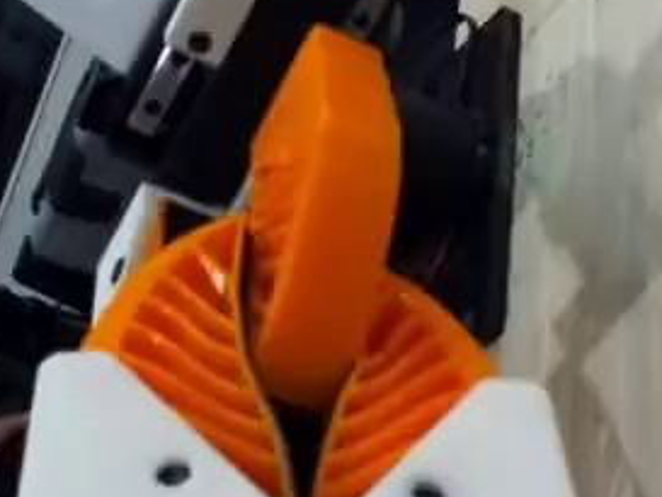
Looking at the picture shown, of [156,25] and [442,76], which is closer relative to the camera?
[156,25]

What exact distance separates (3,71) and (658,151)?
3.137 metres

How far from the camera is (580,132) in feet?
1.329

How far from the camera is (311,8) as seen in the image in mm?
265

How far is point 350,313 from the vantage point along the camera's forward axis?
170 millimetres

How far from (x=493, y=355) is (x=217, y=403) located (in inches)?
10.53

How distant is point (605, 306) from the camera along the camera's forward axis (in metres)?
0.349

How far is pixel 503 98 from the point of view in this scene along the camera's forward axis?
46.4 cm

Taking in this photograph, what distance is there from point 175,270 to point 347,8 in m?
0.123

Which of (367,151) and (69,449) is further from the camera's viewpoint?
(367,151)

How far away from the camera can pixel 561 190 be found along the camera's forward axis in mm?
404

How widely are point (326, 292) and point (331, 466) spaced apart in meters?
0.033

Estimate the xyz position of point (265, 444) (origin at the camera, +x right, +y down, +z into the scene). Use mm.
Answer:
(-12, 35, 157)

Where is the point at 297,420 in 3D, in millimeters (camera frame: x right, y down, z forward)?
(-7, 33, 170)

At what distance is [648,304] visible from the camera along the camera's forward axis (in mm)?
328

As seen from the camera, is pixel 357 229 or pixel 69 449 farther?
pixel 357 229

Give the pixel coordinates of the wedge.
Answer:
[326, 221]

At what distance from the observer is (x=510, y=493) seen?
0.482 feet
